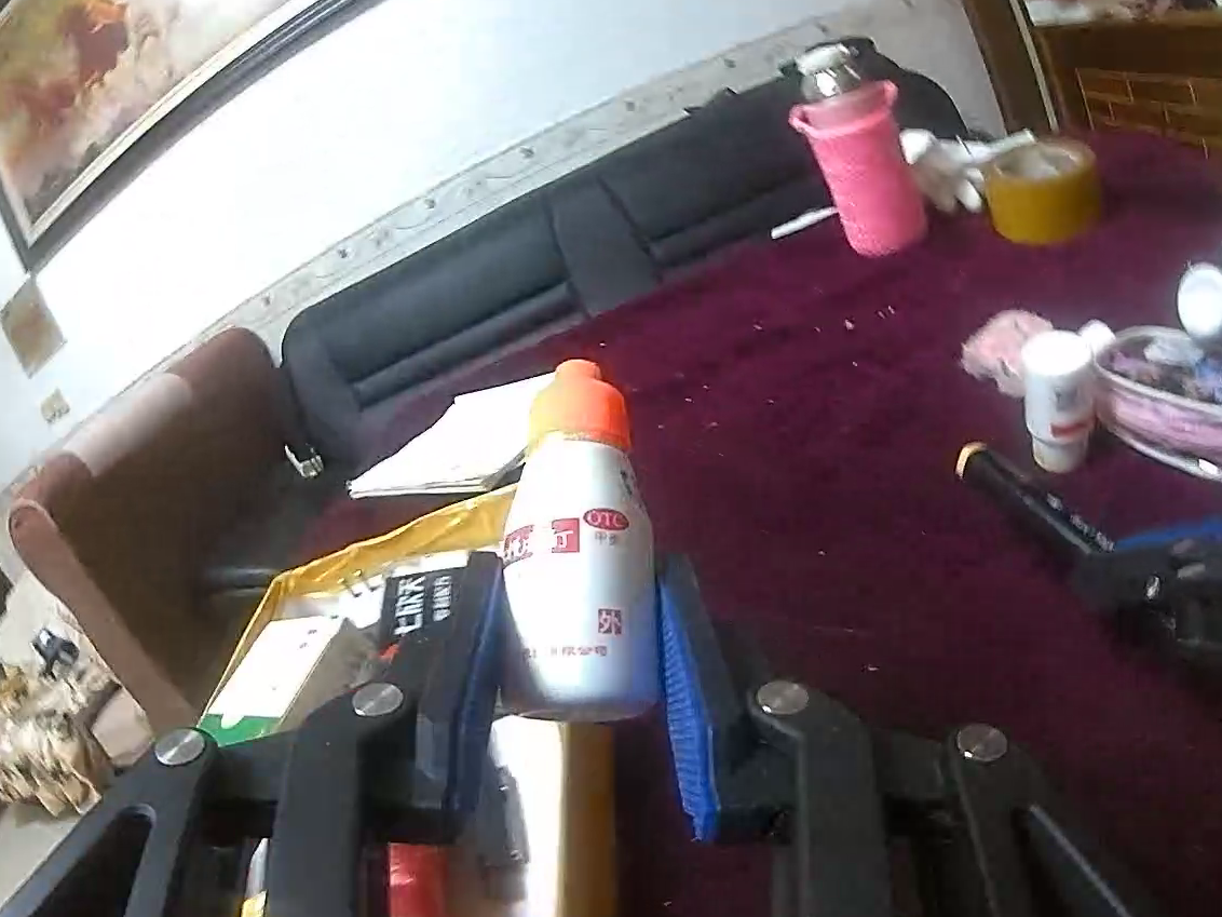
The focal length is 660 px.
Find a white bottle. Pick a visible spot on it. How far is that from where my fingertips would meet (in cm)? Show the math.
Where the fingertips would meet: pixel (579, 570), depth ≈ 13.1 cm
White bottle: pixel (578, 540), depth ≈ 10.8 cm
Ahead = object depth − fingertip depth = 10.8 − 13.1 = -2.3 cm
Right of the fingertips ≈ 0.0 cm
Down from the fingertips ≈ -1.1 cm
Straight-line distance = √(ahead² + right² + down²) = √((-2.3)² + 0.0² + (-1.1)²) = 2.5 cm
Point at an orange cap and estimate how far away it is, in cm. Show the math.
Location: (578, 404)
Edges: (535, 401), (625, 406)
Apparent span = √((625 − 535)² + (406 − 401)²) = 90 px
Actual span ≈ 1.8 cm
Depth = focal length × actual span ÷ apparent span = 660 × 1.8 ÷ 90 = 13.2 cm
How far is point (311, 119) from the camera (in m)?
1.640
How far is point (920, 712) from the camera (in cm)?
18.9
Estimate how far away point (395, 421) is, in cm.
75.5
